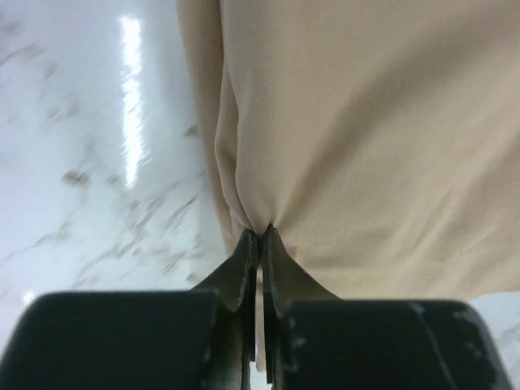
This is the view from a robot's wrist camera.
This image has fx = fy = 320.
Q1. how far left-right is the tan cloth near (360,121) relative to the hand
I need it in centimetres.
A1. right 4.8

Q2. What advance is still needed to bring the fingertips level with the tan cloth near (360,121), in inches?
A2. 1.7

